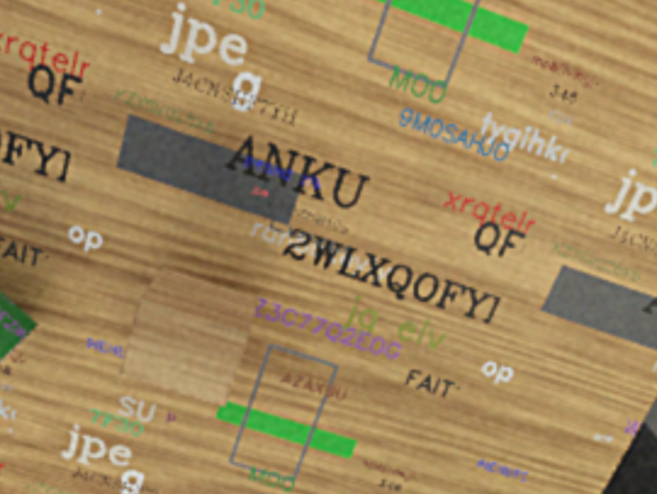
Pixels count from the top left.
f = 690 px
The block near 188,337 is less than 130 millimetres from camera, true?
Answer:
No
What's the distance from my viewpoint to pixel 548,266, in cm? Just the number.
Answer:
26.5
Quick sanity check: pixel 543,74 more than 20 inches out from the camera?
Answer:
No
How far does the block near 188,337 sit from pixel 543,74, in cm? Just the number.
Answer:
15.1
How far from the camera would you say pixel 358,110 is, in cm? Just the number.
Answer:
25.0
